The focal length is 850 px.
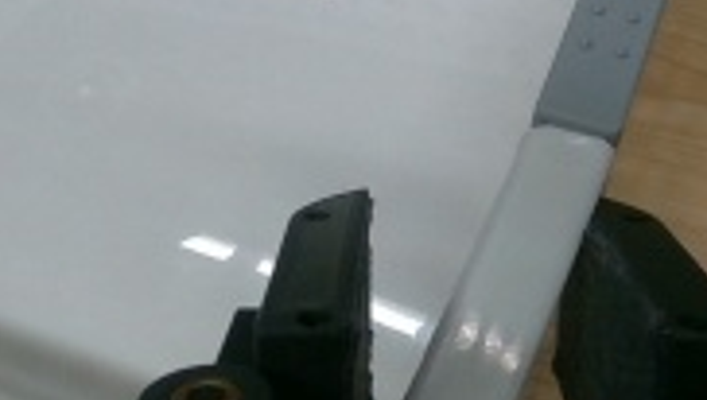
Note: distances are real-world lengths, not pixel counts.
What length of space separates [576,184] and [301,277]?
34 millimetres

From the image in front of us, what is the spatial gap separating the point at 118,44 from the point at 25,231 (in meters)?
0.063

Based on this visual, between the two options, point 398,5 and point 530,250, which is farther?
point 398,5

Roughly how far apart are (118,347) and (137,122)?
0.215 ft

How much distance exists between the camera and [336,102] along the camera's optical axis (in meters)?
0.217

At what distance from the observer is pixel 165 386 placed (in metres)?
0.072

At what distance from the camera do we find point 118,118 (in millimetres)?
230

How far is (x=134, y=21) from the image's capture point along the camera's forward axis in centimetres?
25.0

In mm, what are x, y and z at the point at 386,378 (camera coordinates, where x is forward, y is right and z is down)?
(172, 7, 37)

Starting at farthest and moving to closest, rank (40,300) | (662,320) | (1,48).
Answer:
(1,48), (40,300), (662,320)

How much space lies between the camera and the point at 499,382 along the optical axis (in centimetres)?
8.8

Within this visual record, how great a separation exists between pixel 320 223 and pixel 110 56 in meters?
0.169

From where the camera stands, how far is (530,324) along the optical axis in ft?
0.293

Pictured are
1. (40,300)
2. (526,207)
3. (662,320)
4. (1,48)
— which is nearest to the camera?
(662,320)

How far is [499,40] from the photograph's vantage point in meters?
0.217

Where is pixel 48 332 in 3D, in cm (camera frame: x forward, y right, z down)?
(19.6, -7.0, 3.1)

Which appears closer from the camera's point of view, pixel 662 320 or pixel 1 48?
pixel 662 320

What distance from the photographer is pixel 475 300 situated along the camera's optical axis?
0.091m

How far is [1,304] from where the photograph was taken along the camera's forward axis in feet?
0.665

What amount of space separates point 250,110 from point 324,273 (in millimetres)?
143

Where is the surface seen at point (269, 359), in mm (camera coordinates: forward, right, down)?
(74, -7, 14)

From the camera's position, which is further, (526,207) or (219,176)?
(219,176)

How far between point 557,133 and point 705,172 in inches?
4.03
